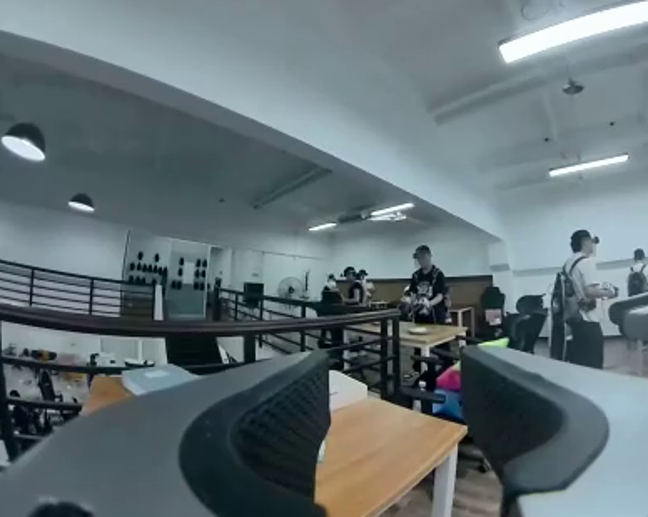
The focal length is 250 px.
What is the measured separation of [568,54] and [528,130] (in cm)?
151.5

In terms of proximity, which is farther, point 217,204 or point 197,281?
point 197,281

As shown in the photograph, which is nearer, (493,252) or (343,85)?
(343,85)

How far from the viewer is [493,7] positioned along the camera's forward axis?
1231 mm

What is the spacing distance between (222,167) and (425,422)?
5317 mm

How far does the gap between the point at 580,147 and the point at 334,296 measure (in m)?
4.594

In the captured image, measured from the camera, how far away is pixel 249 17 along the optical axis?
131.4 cm

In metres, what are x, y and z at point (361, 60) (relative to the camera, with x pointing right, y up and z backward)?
(0.262, 1.897, -1.989)

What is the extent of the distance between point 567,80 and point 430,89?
5.313ft

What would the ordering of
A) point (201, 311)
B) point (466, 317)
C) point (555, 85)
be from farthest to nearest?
point (201, 311), point (466, 317), point (555, 85)

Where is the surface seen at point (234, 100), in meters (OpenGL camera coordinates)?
(-0.556, 0.876, -1.310)

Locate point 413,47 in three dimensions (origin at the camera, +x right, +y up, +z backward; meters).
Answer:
(0.791, 2.161, -1.931)

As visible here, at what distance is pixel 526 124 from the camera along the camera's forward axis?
2.446 meters

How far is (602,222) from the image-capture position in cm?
269.9

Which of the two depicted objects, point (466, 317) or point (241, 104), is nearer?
point (241, 104)

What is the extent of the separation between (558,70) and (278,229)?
642.8 centimetres

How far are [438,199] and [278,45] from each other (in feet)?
7.266

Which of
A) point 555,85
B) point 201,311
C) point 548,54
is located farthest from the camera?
point 201,311

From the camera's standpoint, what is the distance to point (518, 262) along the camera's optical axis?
3.957 meters

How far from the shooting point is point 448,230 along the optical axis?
520.4 cm

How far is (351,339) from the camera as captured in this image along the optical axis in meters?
3.043

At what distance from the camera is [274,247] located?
21.745 ft

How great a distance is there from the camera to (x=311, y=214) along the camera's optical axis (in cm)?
703.7
